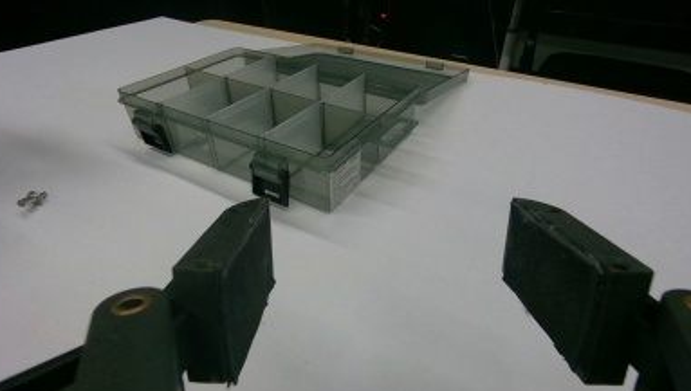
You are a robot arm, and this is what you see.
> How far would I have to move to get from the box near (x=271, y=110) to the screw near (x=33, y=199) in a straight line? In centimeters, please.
roughly 16.7 cm
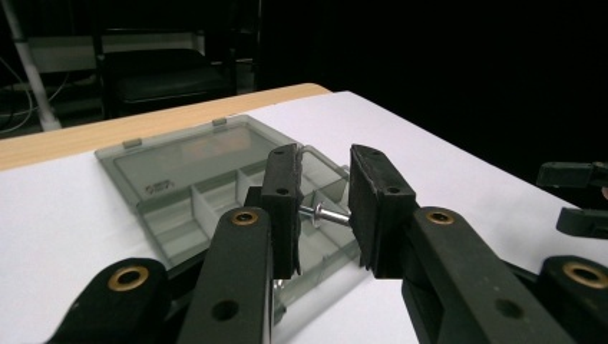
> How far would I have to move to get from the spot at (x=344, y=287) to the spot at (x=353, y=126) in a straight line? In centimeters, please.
roughly 30.5 cm
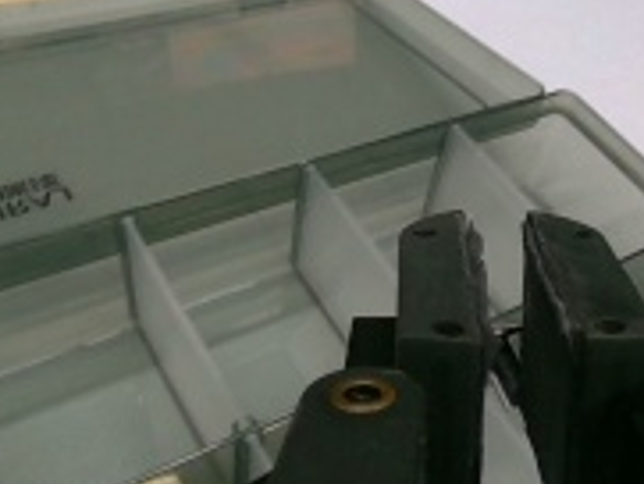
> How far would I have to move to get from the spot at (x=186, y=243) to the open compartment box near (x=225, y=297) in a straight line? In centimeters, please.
roughly 2.7 cm
